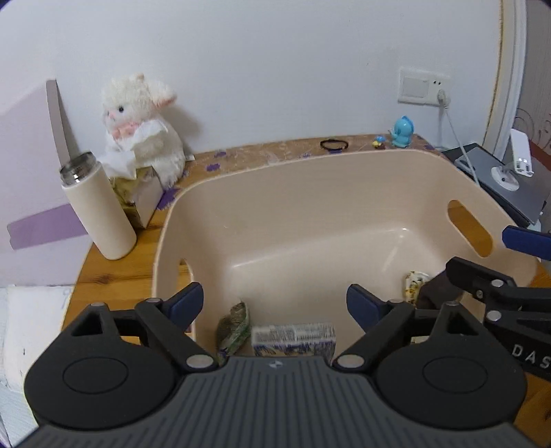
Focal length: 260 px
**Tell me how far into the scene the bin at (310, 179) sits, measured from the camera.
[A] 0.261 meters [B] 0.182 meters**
A

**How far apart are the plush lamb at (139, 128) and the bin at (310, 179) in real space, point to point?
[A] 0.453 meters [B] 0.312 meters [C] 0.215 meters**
B

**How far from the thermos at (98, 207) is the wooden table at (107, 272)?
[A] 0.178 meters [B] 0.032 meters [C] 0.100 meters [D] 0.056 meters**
C

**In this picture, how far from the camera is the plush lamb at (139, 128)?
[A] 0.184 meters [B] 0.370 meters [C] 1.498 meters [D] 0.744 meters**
B

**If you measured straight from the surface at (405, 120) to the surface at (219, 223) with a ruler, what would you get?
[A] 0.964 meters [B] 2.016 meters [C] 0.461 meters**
C

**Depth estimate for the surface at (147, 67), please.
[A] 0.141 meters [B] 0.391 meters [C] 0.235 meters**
B

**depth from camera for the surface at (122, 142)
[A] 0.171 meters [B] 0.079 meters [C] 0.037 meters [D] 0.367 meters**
D

